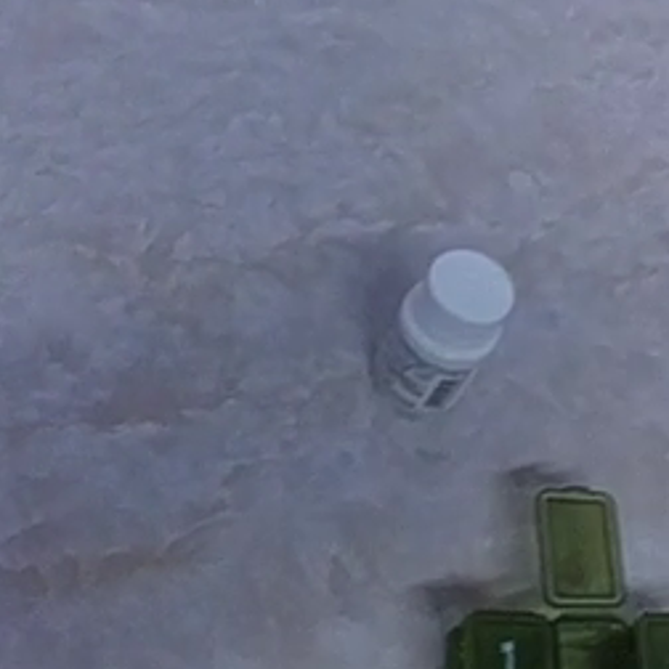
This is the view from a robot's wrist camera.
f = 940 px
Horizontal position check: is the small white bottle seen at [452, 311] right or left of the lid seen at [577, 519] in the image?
left
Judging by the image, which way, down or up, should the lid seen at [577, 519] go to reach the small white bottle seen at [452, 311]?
up
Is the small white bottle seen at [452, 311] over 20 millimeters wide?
yes
